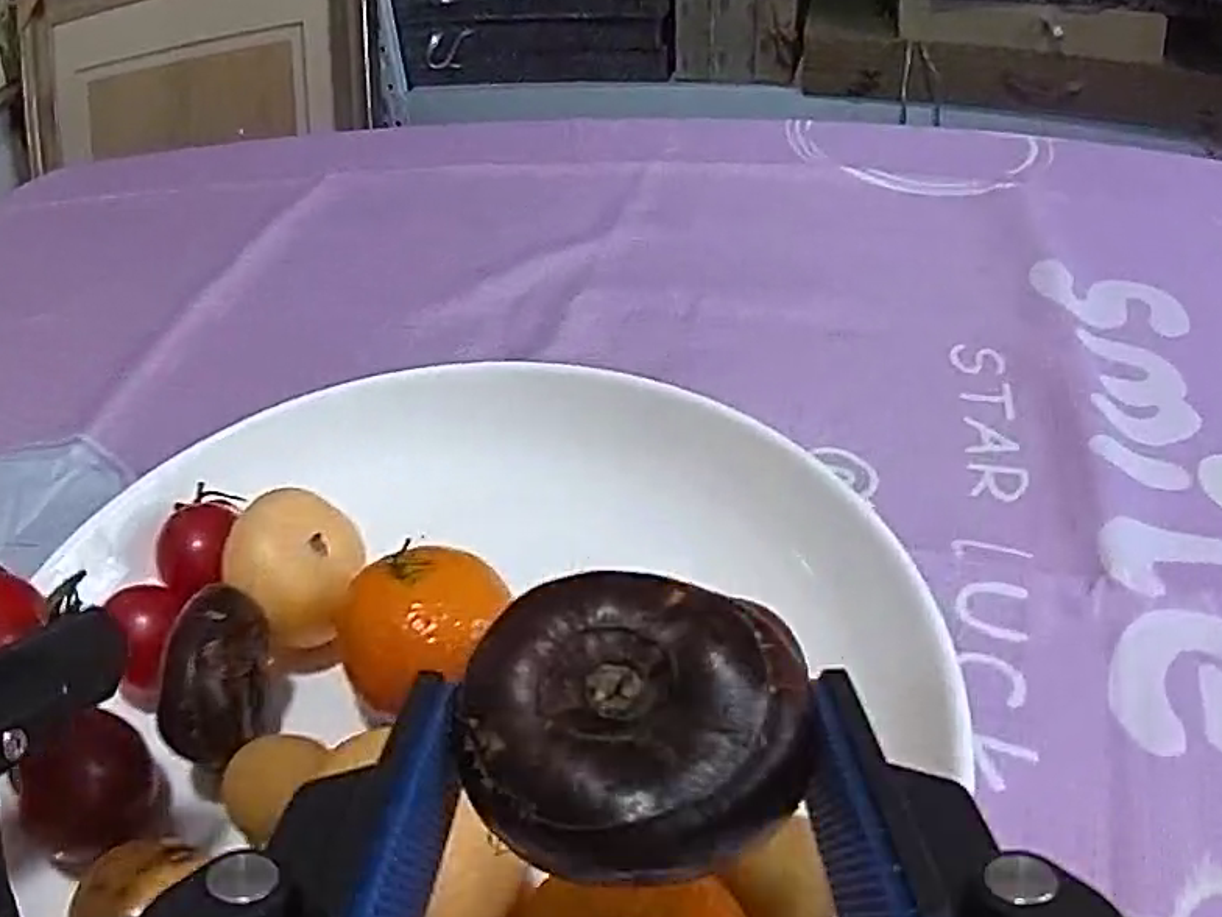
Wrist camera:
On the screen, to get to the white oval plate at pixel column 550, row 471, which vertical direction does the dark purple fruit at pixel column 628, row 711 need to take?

Up.

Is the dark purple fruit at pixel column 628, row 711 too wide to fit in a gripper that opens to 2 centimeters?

Yes.

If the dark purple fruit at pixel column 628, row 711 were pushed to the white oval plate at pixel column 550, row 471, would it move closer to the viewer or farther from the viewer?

Farther.

